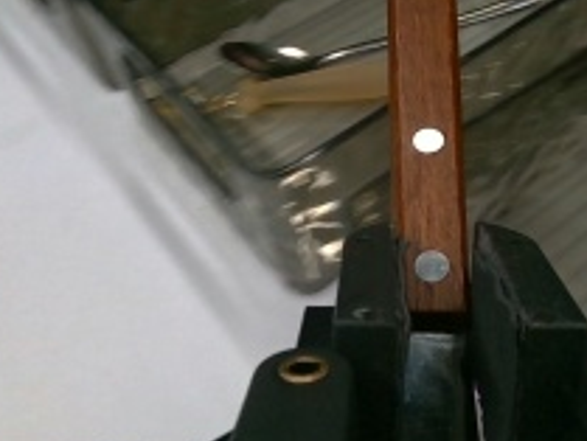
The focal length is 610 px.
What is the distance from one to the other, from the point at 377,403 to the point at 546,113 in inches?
7.10

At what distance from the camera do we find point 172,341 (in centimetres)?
24.7

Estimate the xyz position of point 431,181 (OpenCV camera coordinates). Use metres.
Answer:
(0.023, -0.007, 0.100)

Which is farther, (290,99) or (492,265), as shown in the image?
(290,99)

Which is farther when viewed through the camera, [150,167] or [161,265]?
[150,167]

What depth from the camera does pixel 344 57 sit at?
33.0 cm

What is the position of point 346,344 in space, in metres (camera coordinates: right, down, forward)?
(0.007, 0.015, 0.073)

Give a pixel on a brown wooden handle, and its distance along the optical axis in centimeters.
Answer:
(425, 88), 11.1 centimeters

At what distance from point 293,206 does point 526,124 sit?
0.301 feet

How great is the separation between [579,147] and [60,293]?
233mm

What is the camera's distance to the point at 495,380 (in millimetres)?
77

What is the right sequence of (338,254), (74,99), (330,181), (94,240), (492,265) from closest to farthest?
1. (492,265)
2. (330,181)
3. (338,254)
4. (94,240)
5. (74,99)

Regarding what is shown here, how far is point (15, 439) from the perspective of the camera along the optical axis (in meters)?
0.23

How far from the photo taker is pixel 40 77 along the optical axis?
362 mm

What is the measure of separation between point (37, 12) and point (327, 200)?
28.3 centimetres

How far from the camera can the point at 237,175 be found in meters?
0.21

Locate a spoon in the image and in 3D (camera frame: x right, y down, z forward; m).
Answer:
(341, 51), at (0.027, -0.092, 0.333)

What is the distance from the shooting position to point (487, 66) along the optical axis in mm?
214

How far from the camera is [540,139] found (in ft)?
0.76
